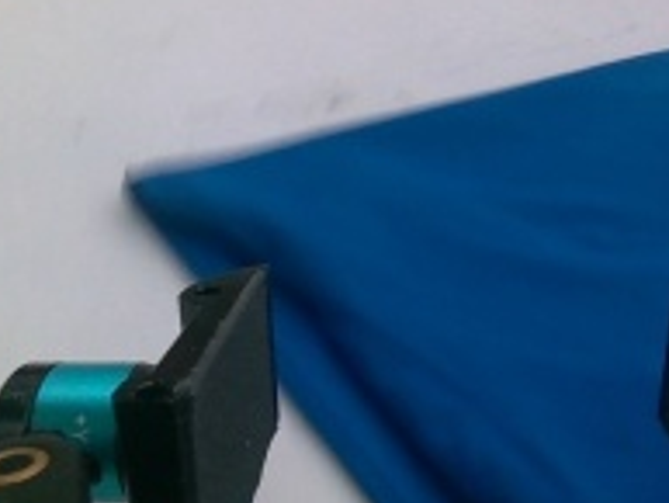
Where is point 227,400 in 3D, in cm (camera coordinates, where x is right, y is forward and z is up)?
(-1.2, 8.6, -1.7)

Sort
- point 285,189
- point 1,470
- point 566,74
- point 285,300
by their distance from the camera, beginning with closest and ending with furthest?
point 1,470
point 285,300
point 285,189
point 566,74

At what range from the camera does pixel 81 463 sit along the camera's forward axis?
0.233ft

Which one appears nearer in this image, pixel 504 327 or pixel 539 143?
pixel 504 327

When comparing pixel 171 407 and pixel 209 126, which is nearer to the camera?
pixel 171 407

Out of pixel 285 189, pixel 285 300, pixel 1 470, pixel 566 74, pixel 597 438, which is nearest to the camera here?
pixel 1 470

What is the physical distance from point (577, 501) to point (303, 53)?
22.2 centimetres

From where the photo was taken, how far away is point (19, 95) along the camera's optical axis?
27.4 cm

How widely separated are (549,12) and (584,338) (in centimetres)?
25.0

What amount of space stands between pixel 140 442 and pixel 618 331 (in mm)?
191

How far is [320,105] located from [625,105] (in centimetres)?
14.0

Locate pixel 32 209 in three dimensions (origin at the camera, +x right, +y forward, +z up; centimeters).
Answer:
(-8.8, 23.2, 1.2)

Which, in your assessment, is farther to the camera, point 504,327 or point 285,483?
point 504,327

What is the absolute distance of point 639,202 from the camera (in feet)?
0.931

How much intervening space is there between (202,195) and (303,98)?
0.081 m

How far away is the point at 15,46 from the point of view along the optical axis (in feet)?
0.969

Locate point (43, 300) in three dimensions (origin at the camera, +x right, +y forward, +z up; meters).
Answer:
(-0.076, 0.207, -0.013)

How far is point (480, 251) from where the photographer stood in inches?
9.80

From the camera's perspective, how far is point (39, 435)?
0.247ft

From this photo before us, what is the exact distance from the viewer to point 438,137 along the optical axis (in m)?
0.293

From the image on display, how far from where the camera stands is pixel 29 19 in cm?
31.3

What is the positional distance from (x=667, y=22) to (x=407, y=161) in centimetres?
25.6

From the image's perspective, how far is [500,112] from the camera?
314 mm
